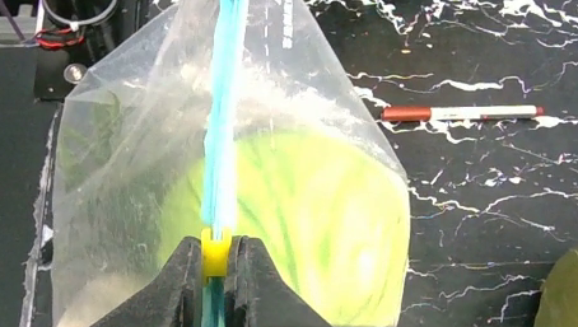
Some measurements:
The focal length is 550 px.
Based on this photo, what's the distance between the round pale-green toy cabbage near (332, 216) and the red-capped pen near (461, 113)?
32.4 centimetres.
How far off is the point at (471, 135) from whoever took this picture?
48.1 centimetres.
Find the real distance, not the image one, between the point at (28, 15) and the point at (494, 104).
41.9 centimetres.
